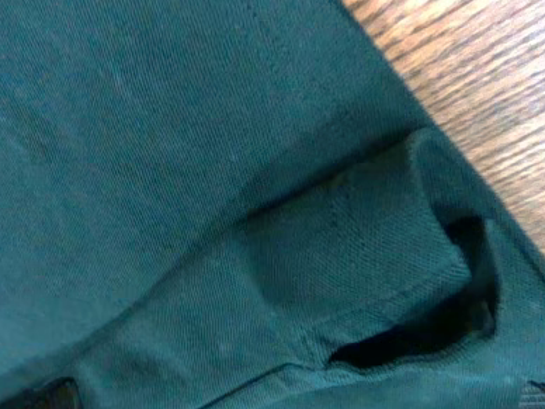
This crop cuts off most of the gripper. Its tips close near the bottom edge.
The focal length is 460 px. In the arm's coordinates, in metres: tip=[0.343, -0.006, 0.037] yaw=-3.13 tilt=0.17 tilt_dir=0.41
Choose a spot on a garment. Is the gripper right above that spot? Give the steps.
Garment: pixel (188, 222)
Where the gripper would land: (332, 296)
Error right in the image ≈ -0.046 m
Error up in the image ≈ 0.014 m
Image right, in the arm's axes = (cos(yaw), sin(yaw)) = (cos(-3.13), sin(-3.13)) = (-1.000, -0.012)
Image up, in the arm's axes = (-sin(yaw), cos(yaw)) = (0.012, -1.000)
Move = error right × image right + error up × image up = -0.046 × (-1.000, -0.012) + 0.014 × (0.012, -1.000) = (0.046, -0.013) m
Goal = tip + move = (0.343, -0.006) + (0.046, -0.013) = (0.389, -0.019) m
Distance to move = √(0.046² + (-0.013)²) = 0.048 m
Lined up (within 0.02 m)? 0.048 ≥ 0.02, so no
